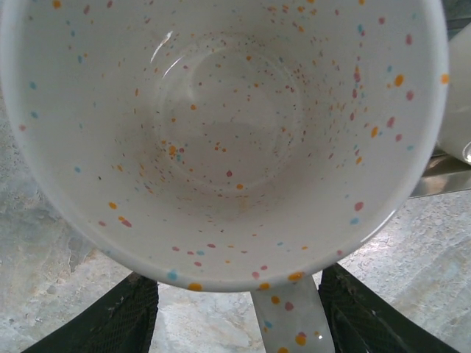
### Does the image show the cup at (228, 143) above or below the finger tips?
The cup at (228, 143) appears above the finger tips in the image.

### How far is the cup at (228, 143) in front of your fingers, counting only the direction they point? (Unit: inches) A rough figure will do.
Something like 3 inches.

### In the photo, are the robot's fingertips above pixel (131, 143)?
No.

